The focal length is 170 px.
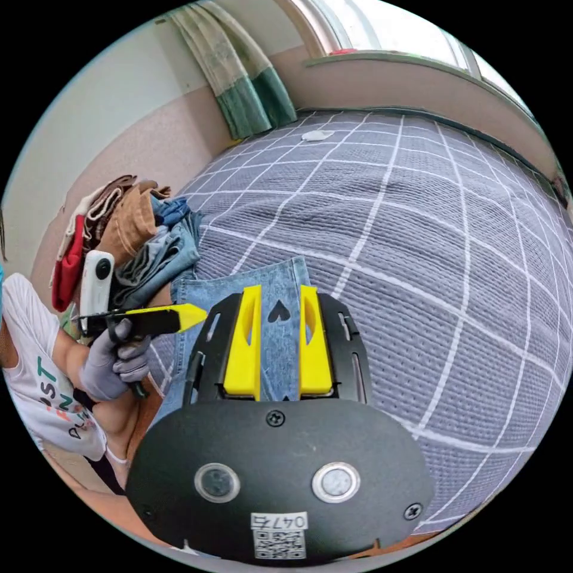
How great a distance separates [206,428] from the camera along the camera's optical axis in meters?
0.04

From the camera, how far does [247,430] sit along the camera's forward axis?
1.69 inches

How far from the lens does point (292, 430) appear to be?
0.04m

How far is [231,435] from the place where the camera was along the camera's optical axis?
41 millimetres

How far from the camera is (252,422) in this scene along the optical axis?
0.04 m

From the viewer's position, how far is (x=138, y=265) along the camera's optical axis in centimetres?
28.1

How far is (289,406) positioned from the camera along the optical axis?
0.05 m

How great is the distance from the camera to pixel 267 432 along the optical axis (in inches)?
1.68

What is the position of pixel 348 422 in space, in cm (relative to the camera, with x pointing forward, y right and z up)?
(4.5, 2.0, -4.3)

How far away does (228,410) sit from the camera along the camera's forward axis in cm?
4.8
